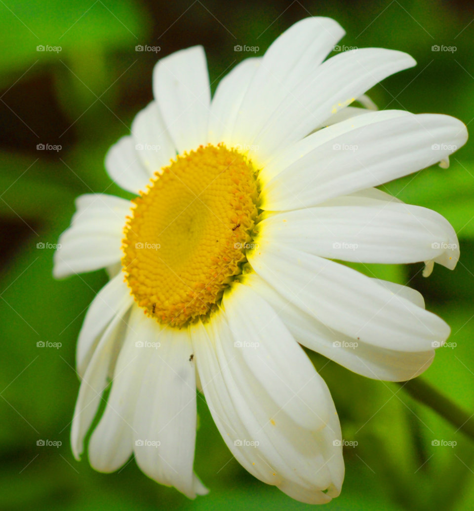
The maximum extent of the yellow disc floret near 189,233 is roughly 1.9 cm.
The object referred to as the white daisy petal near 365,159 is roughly 1.8 cm long.
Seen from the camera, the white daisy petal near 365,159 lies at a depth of 4.9 cm.
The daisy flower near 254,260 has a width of 4.7 cm.
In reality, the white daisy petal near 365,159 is 0.6 cm wide.
